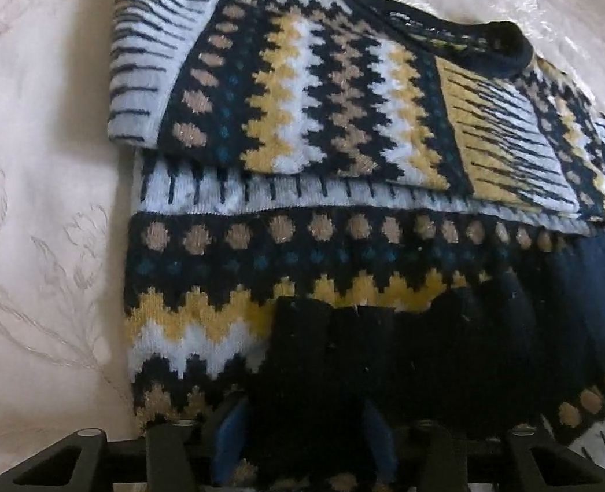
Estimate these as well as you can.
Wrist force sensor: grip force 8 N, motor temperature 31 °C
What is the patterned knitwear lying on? It is lying on a pale, cream-coloured fabric with a faint floral pattern.
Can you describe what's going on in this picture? A patterned knit garment, partly folded over, is spread on a pale cloth with a subtle floral design. Its bands of zigzags, dots and stripes come in black, mustard, white and tan. The dark gripper of the robot or hand-held device reaches in along the bottom edge.
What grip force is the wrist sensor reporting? The wrist sensor reports a grip force of 8 N.
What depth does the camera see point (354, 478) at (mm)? 126
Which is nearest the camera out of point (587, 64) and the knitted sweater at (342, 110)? knitted sweater at (342, 110)
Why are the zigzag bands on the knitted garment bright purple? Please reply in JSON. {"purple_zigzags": false, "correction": "The zigzag bands are mustard yellow, white, black and tan, not purple."}
